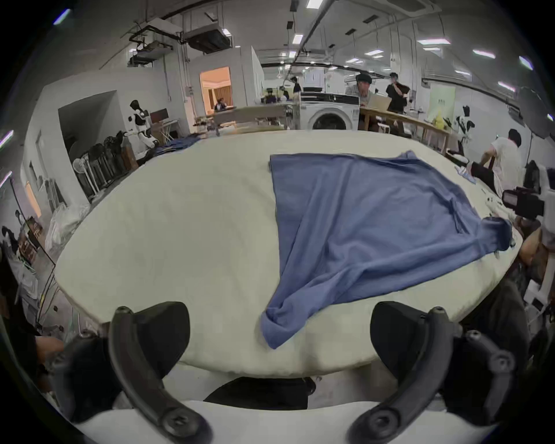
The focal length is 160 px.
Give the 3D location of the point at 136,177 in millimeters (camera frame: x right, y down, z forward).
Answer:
(-630, -199, 539)

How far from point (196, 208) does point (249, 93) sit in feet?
20.625

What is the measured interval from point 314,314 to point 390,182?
1.252 feet

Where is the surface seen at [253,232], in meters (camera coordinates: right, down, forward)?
(-0.039, 0.015, 0.261)

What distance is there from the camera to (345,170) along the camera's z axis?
0.391 meters

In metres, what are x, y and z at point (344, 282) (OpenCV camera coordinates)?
(0.076, 0.069, 0.173)

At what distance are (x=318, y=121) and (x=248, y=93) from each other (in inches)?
199.56

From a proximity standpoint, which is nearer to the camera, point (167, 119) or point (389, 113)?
point (389, 113)

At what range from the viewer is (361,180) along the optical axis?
361mm

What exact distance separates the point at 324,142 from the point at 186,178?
23.15 inches

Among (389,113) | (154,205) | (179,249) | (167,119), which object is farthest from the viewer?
(167,119)

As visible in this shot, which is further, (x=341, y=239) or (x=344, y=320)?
(x=341, y=239)

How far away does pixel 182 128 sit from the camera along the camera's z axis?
4.464 m

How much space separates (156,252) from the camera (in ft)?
0.766

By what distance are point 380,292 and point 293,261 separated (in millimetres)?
122

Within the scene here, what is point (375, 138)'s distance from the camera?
804mm

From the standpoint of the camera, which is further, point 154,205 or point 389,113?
point 389,113

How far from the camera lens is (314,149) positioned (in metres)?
0.580

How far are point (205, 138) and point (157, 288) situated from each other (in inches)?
42.14

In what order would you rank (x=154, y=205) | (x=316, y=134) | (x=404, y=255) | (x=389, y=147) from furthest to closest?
1. (x=316, y=134)
2. (x=389, y=147)
3. (x=154, y=205)
4. (x=404, y=255)

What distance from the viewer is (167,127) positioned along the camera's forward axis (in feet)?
11.198

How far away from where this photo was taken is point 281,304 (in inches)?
6.76

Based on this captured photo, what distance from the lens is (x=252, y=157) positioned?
0.532m
